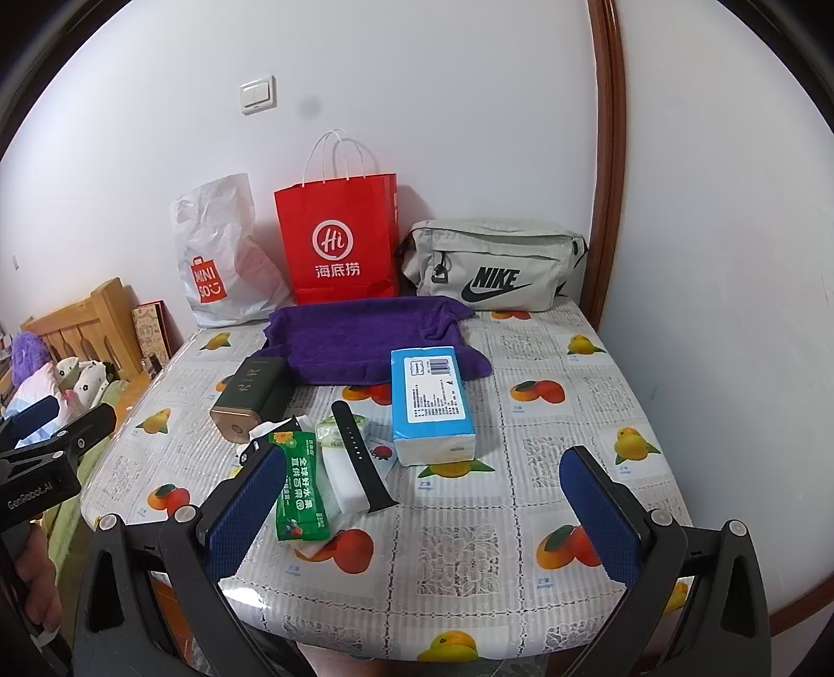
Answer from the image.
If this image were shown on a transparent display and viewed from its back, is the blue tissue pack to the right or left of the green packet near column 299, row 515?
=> left
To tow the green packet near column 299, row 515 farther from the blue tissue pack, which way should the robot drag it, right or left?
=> left
